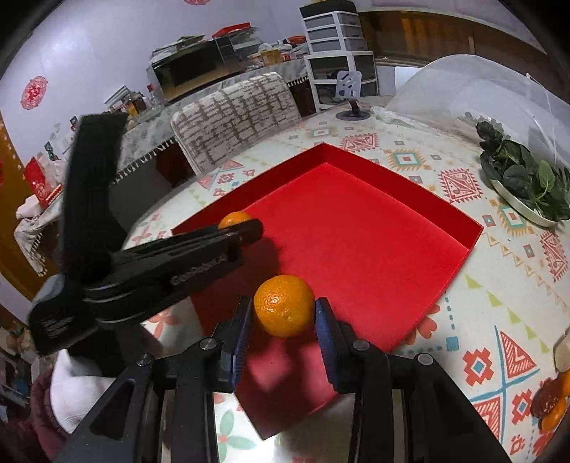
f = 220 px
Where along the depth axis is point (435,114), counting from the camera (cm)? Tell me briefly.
The camera sees point (435,114) at a depth of 30.4 centimetres.

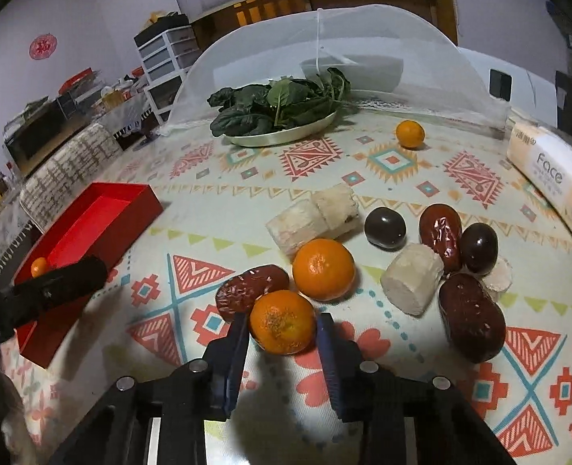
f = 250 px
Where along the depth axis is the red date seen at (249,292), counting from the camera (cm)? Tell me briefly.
The camera sees the red date seen at (249,292) at a depth of 12.7 centimetres.

